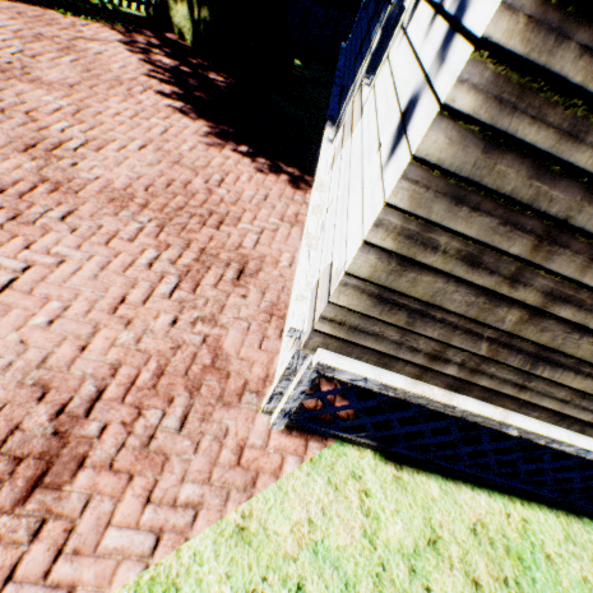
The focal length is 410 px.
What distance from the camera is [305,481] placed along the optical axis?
3.12m

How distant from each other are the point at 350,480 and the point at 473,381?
4.29 feet

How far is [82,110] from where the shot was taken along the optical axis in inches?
224

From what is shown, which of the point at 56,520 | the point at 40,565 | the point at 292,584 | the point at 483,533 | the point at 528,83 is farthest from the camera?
the point at 483,533

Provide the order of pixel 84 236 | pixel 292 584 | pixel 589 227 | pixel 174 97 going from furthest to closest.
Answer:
pixel 174 97, pixel 84 236, pixel 292 584, pixel 589 227

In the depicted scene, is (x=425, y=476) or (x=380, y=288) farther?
(x=425, y=476)

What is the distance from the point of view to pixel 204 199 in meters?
5.23

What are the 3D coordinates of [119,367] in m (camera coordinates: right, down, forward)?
(-1.37, 0.55, 3.25)

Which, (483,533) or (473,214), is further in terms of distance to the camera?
(483,533)

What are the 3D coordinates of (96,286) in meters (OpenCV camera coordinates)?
(-1.77, -0.09, 3.72)

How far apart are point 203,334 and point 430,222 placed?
96.0 inches

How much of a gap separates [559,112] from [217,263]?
137 inches

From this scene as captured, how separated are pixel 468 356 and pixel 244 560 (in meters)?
1.93

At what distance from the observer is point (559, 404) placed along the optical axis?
2.73 metres

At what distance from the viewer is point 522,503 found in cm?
365

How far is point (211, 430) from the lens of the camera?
3.14 meters

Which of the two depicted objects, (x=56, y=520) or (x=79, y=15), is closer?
(x=56, y=520)

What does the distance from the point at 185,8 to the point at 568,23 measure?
31.5ft

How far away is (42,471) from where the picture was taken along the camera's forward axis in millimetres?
2604

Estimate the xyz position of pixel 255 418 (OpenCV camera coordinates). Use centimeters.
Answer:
(-32, 99, 333)

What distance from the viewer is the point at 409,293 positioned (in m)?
2.25

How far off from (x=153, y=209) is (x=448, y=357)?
3.66 meters

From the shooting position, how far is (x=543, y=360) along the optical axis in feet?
8.08
